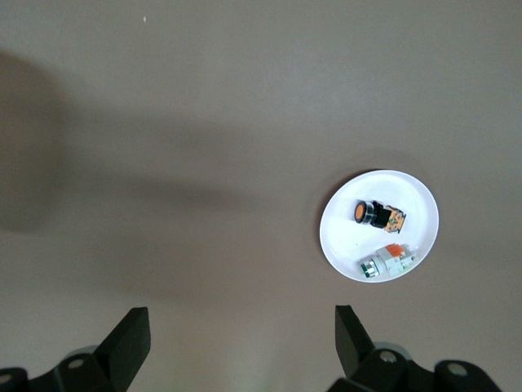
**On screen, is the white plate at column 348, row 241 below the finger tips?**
No.

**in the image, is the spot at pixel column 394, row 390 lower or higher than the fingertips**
The spot at pixel column 394, row 390 is lower in the image.

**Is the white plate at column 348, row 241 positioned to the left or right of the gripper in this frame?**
To center on the white plate, the arm must translate right.

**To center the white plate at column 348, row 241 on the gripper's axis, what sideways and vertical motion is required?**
The alignment correction needed for the white plate at column 348, row 241 in the gripper's frame is 6.0 inches right and 2.0 inches down.

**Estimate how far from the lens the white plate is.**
The distance between the camera and the white plate comes out to 19.9 inches.

